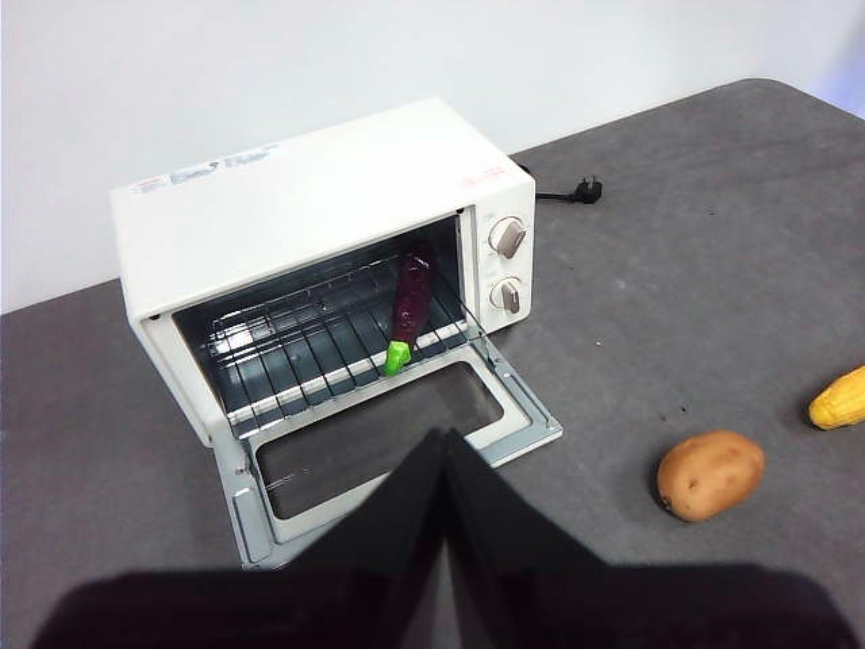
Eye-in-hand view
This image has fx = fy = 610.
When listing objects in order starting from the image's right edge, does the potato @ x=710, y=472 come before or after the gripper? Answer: before
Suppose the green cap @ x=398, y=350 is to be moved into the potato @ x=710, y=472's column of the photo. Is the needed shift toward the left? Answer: no
